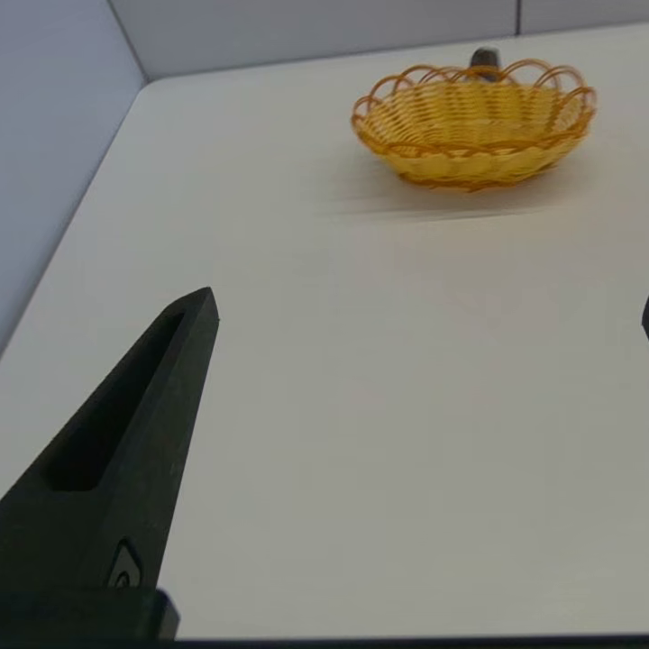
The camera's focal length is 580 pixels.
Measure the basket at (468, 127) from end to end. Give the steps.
Real span ≈ 17.1 cm
Edge pixels: (355, 132), (591, 120)
Span in the image = √((591 - 355)² + (132 - 120)²) = 236 px
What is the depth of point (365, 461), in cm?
32.3
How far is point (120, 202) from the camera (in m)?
0.509
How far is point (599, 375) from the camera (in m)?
0.338
